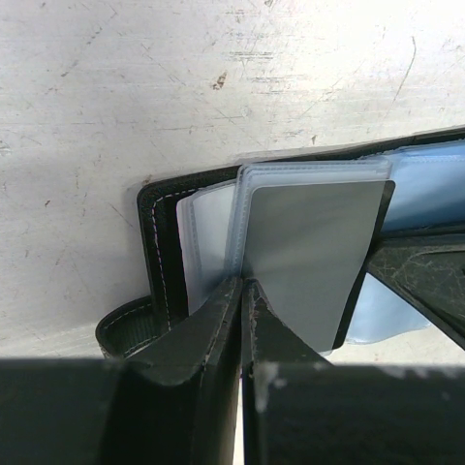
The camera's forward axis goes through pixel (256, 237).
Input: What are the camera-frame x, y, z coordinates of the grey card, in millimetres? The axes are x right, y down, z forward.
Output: (20, -5, 147)
